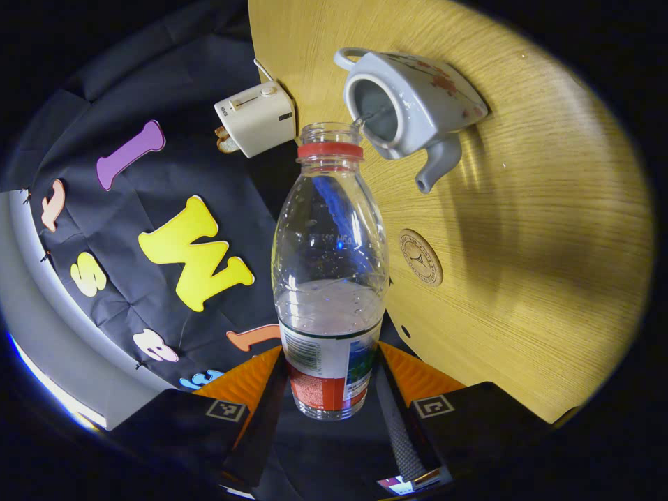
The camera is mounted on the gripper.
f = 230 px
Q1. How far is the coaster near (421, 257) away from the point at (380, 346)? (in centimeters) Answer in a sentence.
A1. They're about 25.0 cm apart.

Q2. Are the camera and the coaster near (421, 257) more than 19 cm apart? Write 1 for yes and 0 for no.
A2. 1

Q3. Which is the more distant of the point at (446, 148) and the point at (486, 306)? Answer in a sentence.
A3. The more distant is the point at (486, 306).

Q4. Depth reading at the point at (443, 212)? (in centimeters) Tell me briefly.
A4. Maybe 22.4 cm.

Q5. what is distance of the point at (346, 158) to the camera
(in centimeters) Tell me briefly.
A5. 9.1 cm from the camera.

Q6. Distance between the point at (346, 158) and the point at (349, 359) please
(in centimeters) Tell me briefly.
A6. 10.8 cm

